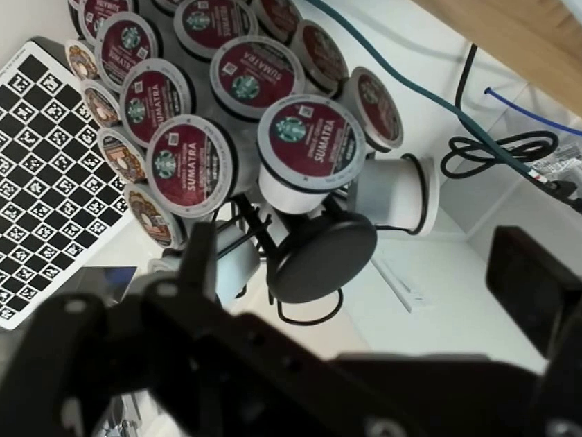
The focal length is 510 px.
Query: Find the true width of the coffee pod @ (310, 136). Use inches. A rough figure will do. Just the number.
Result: 2
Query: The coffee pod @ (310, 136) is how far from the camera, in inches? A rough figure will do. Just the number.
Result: 9
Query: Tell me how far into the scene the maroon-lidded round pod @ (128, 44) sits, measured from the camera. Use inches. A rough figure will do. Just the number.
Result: 12
